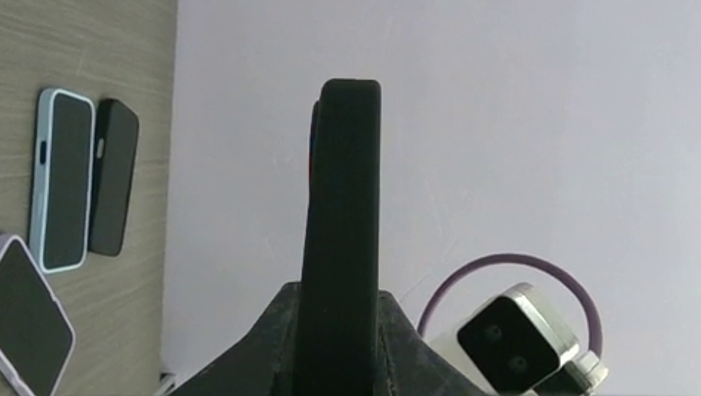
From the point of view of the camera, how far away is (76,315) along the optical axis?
596 mm

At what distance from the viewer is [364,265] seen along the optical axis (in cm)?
10.7

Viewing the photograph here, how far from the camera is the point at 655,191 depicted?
0.814 meters

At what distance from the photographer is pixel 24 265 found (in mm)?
487

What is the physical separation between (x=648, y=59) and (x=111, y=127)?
0.641 m

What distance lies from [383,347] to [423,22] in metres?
0.764

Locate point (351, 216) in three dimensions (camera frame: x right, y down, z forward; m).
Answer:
(0.000, 0.003, 0.113)

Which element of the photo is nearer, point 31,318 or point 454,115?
point 31,318

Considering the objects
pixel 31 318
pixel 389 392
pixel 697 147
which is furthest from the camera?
pixel 697 147

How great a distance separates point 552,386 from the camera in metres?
0.292

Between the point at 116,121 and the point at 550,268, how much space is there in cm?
55.1

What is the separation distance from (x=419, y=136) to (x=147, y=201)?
347mm

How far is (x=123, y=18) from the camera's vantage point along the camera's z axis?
65.6cm

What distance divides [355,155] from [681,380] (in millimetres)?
864

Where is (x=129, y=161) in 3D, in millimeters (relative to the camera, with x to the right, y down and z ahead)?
(-231, -38, 666)

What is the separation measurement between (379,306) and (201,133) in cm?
76.0

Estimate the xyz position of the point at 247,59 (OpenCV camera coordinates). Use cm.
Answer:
(-13.3, -17.9, 83.0)

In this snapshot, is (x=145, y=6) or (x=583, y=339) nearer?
(x=145, y=6)

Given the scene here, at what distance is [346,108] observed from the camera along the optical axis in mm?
126

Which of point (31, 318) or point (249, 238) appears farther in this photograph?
point (249, 238)

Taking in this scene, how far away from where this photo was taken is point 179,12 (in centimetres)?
83.1

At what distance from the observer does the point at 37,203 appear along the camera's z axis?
0.507 metres

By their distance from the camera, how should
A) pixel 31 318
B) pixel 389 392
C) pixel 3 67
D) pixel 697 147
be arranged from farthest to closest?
pixel 697 147 → pixel 31 318 → pixel 3 67 → pixel 389 392
